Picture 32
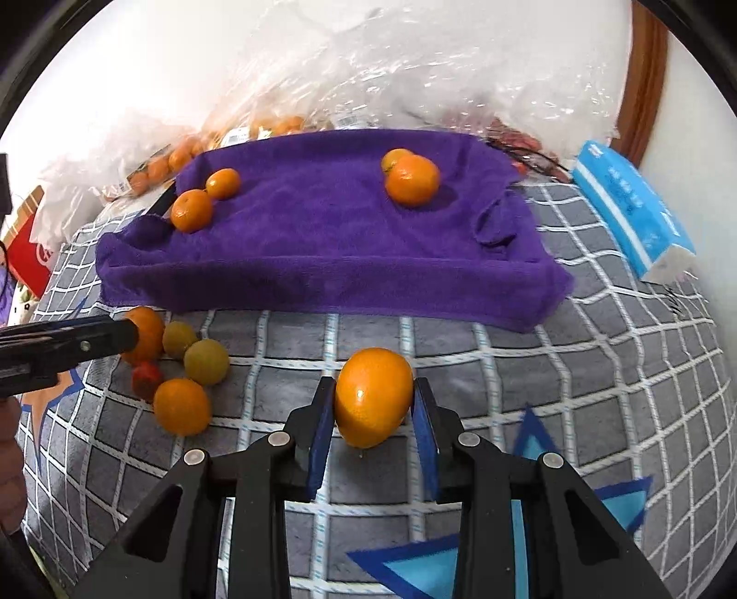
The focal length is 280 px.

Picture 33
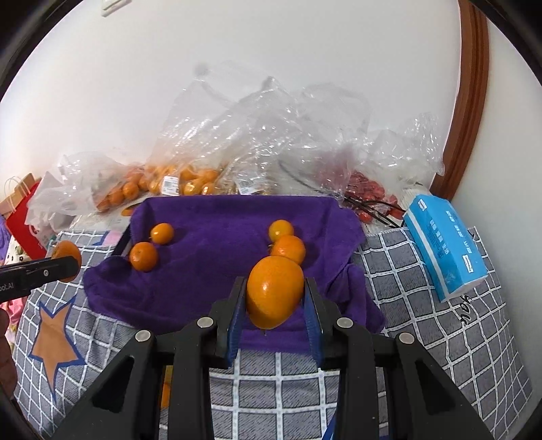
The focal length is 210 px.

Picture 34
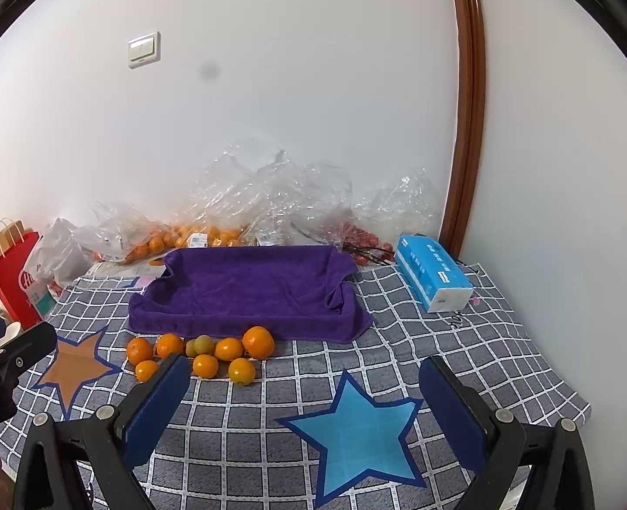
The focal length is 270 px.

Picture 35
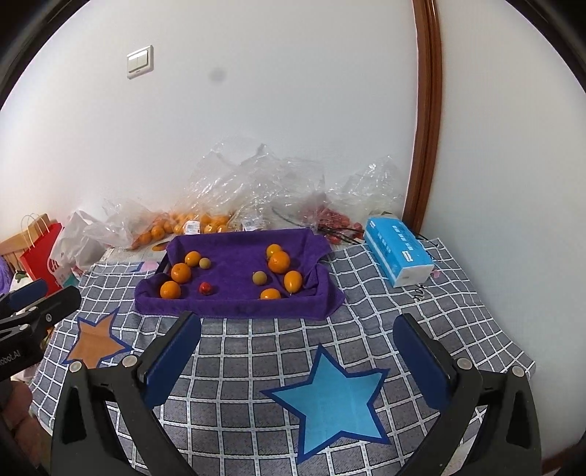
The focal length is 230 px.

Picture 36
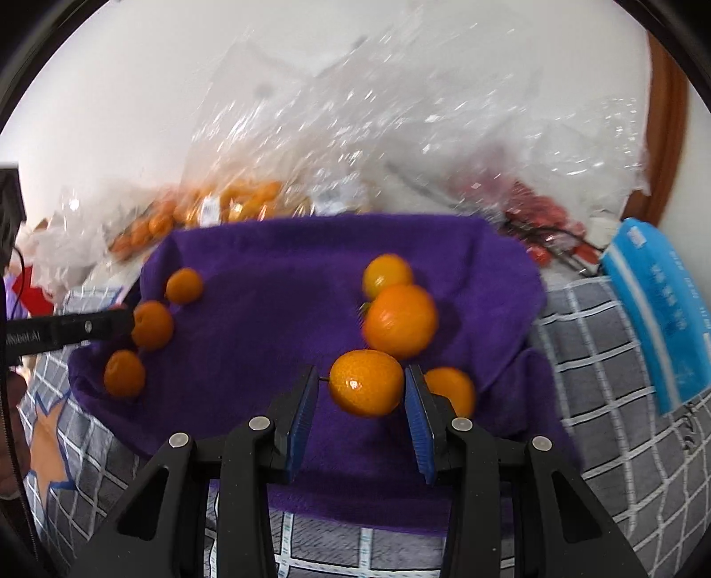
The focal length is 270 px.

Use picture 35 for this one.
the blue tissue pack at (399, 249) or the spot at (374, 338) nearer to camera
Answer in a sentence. Of the spot at (374, 338) and the blue tissue pack at (399, 249), the one nearer the lens is the spot at (374, 338).
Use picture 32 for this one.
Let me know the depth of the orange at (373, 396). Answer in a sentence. The distance from the camera to the orange at (373, 396) comes out to 9.9 cm.
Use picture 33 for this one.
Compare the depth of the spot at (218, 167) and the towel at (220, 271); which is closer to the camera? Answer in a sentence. Of the spot at (218, 167) and the towel at (220, 271), the shallower in depth is the towel at (220, 271).
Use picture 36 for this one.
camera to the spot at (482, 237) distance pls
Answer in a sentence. The spot at (482, 237) lies at roughly 19.0 cm from the camera.
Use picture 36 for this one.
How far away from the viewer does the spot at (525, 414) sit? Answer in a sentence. The spot at (525, 414) is at a depth of 10.7 cm.
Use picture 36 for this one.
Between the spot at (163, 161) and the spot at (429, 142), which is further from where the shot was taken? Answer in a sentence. Of the spot at (429, 142) and the spot at (163, 161), the one with the larger depth is the spot at (163, 161).
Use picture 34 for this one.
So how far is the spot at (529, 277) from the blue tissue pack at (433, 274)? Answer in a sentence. The direct distance between the spot at (529, 277) and the blue tissue pack at (433, 274) works out to 24.6 cm.
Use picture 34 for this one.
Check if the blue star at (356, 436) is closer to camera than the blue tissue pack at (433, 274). yep
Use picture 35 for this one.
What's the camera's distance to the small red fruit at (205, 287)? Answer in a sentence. From the lens, the small red fruit at (205, 287) is about 37.5 cm away.
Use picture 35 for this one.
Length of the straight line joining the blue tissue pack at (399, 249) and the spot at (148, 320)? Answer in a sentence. The actual distance between the blue tissue pack at (399, 249) and the spot at (148, 320) is close to 48.0 cm.
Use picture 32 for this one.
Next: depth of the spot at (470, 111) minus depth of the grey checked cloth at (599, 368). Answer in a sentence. Compared with the grey checked cloth at (599, 368), the spot at (470, 111) is farther from the lens by 11.6 cm.
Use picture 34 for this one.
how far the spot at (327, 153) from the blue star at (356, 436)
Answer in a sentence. The straight-line distance between the spot at (327, 153) and the blue star at (356, 436) is 56.4 cm.
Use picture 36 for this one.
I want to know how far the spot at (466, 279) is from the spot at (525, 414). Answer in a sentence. From the spot at (466, 279) to the spot at (525, 414) it is 10.8 cm.
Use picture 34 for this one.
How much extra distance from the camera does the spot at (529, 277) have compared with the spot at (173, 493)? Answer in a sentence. Relative to the spot at (173, 493), the spot at (529, 277) is further back by 25.6 cm.
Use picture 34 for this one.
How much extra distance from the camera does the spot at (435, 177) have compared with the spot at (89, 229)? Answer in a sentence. The depth gap between the spot at (89, 229) and the farther spot at (435, 177) is 24.9 cm.
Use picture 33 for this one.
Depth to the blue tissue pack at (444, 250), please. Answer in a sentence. The z-distance from the camera to the blue tissue pack at (444, 250) is 20.4 cm.
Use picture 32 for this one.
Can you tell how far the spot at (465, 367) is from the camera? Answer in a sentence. In camera coordinates, the spot at (465, 367) has a depth of 14.0 cm.
